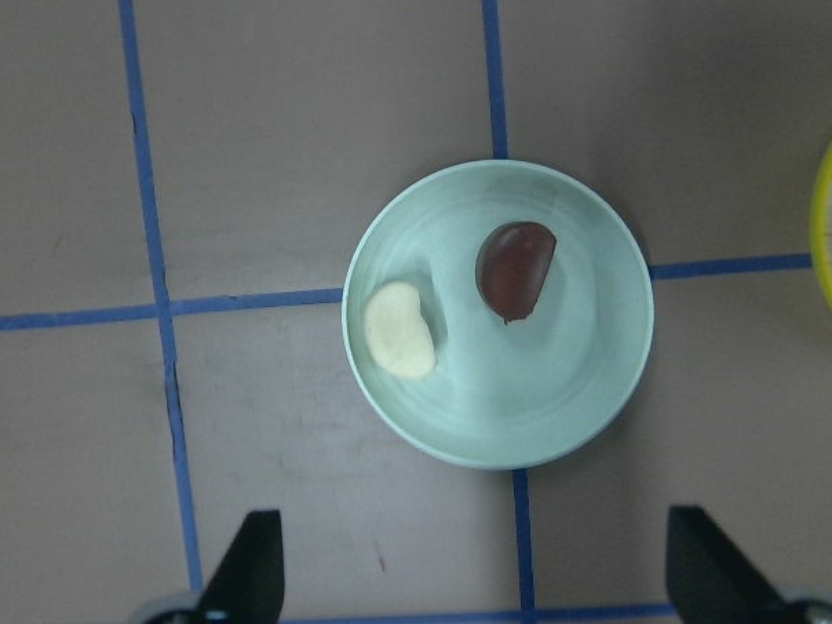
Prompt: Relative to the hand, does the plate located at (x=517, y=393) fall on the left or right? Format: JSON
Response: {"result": "right"}

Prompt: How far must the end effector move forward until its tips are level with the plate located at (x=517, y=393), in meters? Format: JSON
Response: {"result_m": 0.276}

